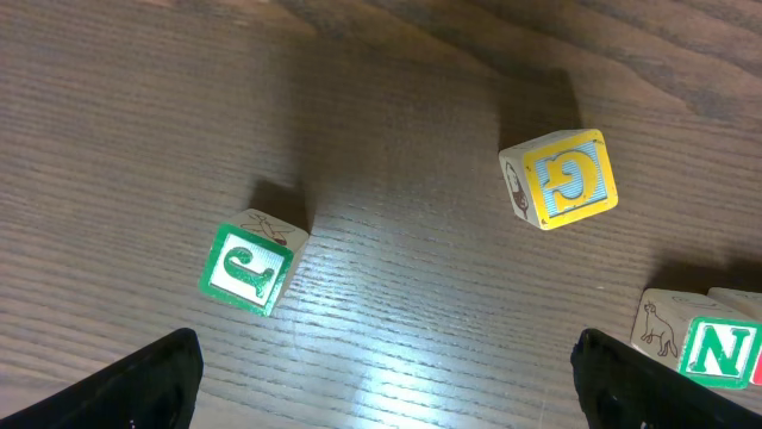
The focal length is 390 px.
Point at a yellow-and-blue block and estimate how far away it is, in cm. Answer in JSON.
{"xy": [558, 179], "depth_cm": 13.9}
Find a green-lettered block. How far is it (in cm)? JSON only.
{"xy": [248, 269], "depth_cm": 14.5}
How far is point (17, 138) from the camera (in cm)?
16.8
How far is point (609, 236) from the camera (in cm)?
17.3
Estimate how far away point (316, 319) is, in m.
0.18
